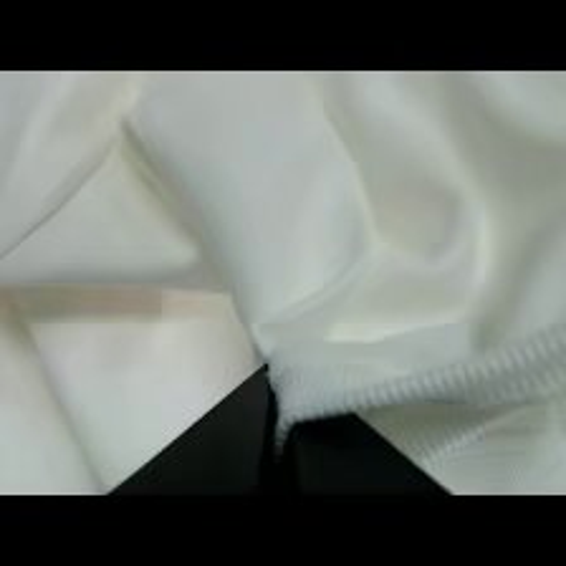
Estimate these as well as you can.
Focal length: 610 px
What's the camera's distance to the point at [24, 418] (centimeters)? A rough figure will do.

22 cm

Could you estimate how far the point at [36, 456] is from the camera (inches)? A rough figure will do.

9 in

